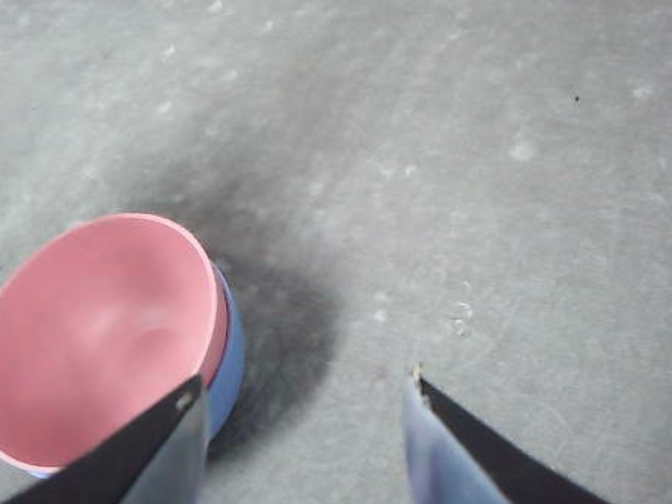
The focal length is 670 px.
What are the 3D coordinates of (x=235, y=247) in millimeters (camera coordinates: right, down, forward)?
(-73, -3, 484)

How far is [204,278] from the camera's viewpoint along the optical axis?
0.40 metres

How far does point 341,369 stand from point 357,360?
0.037ft

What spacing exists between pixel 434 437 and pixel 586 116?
409mm

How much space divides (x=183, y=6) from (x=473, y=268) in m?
0.45

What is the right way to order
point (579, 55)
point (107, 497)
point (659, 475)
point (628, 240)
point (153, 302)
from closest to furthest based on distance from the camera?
point (107, 497), point (659, 475), point (628, 240), point (153, 302), point (579, 55)

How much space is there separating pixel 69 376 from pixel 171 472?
344 mm

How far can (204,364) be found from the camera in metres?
0.32

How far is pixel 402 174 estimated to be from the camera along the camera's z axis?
0.48m

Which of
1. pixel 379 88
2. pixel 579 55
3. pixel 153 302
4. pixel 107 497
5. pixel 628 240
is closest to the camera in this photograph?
pixel 107 497

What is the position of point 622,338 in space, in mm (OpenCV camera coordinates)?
(155, 47, 371)

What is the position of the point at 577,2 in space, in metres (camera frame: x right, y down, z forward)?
(0.186, -0.193, 0.533)

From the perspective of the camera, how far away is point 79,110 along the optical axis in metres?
0.63

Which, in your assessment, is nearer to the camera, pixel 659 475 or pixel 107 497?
pixel 107 497

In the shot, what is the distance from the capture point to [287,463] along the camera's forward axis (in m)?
0.38

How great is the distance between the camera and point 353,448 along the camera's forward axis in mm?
374

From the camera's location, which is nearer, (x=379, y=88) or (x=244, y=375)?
(x=244, y=375)

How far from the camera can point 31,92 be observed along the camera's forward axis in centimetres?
67.2

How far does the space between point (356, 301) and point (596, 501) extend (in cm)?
34.5

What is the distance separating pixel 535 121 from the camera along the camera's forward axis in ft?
1.56

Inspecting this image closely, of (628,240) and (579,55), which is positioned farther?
(579,55)

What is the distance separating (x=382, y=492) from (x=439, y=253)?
15.5 cm

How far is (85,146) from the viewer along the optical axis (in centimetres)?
59.9
